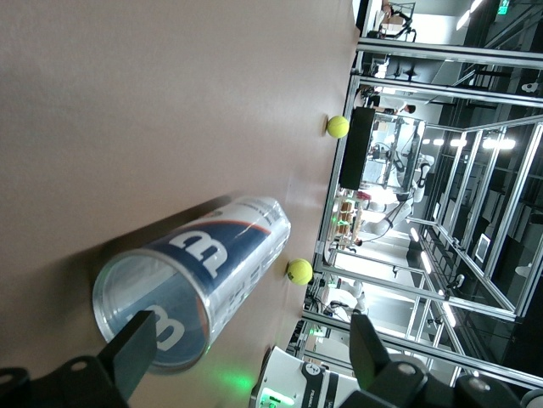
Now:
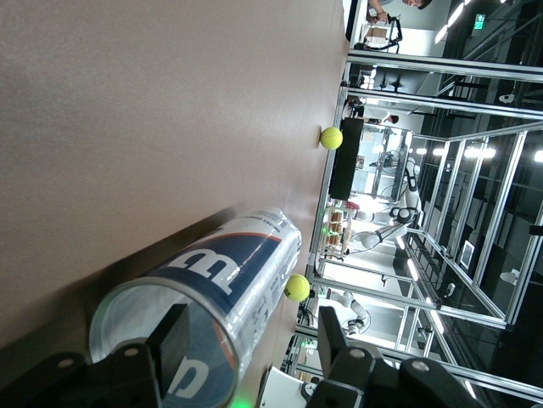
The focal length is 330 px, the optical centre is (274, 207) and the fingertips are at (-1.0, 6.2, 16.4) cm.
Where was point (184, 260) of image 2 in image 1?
[182, 240]
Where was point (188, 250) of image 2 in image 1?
[184, 230]
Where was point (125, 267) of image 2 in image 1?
[125, 240]
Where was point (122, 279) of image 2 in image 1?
[122, 249]
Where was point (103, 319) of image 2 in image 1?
[104, 279]
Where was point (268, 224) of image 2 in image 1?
[257, 212]
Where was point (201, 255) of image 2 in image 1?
[197, 238]
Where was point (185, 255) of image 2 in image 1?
[182, 235]
